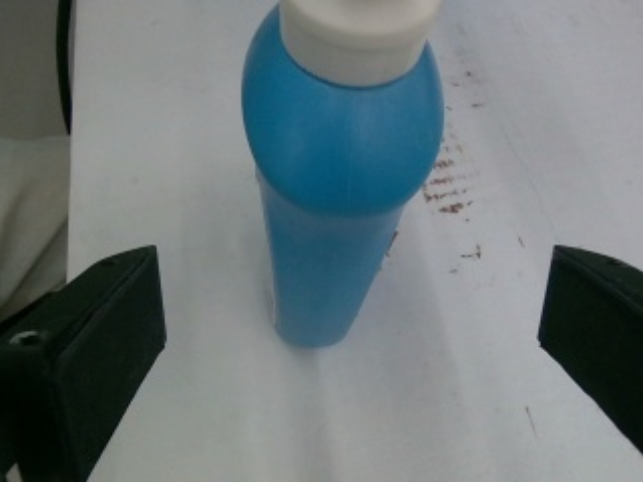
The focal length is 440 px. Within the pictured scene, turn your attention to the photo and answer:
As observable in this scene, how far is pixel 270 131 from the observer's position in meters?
0.100

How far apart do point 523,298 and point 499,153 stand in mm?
107

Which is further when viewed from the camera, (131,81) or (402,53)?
(131,81)

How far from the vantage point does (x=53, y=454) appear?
0.204 feet

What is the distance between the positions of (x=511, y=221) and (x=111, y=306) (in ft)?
0.882

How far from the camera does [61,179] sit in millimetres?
415

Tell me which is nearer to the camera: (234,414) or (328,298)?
(328,298)

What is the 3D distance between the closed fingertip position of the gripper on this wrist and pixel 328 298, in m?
0.053

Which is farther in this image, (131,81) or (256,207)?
(131,81)

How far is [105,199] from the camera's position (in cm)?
27.2

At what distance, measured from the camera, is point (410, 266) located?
0.881 ft

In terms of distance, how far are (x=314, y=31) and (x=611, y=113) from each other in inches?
13.51

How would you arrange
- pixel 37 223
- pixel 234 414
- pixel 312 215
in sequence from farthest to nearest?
pixel 37 223, pixel 234 414, pixel 312 215

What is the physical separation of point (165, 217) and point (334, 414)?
0.153 m

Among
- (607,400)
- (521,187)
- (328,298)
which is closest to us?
(607,400)

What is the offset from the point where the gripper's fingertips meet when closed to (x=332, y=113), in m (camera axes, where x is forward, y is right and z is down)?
(-0.017, -0.004, -0.034)

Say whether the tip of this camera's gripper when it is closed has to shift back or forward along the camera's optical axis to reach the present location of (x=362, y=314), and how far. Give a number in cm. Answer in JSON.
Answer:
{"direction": "forward", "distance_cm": 14.0}

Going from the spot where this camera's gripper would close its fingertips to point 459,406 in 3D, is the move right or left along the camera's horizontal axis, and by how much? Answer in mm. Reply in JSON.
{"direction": "right", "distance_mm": 67}

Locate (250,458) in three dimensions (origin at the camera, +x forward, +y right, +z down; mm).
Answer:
(217, -36, 109)

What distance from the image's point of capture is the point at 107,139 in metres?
0.291

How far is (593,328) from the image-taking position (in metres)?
0.082

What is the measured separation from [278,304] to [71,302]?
0.403 feet

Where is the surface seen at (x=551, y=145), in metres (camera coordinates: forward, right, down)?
(0.318, 0.167, -0.069)

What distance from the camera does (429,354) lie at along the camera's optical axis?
0.807 ft

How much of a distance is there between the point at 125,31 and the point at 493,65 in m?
0.290

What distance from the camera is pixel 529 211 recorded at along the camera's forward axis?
292 millimetres

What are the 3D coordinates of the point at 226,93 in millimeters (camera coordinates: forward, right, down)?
(315, -69, -107)
